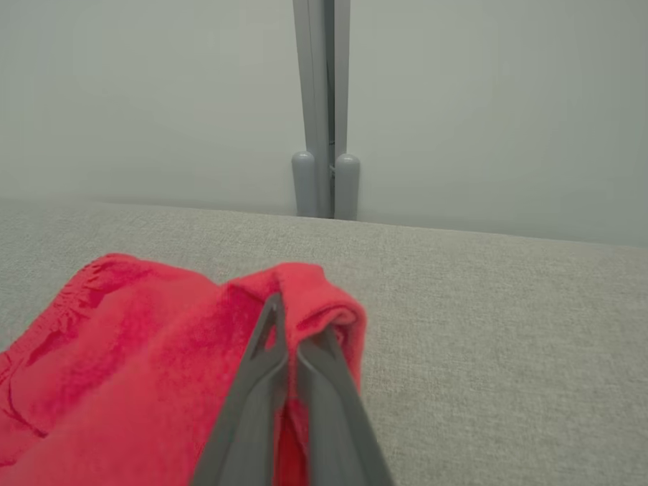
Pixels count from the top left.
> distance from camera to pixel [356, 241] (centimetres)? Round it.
28 cm
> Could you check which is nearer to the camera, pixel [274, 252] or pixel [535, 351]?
Pixel [535, 351]
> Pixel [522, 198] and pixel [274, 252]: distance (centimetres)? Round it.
45 cm
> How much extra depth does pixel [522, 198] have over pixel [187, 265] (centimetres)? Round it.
31 cm
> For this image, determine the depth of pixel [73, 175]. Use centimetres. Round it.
70 cm
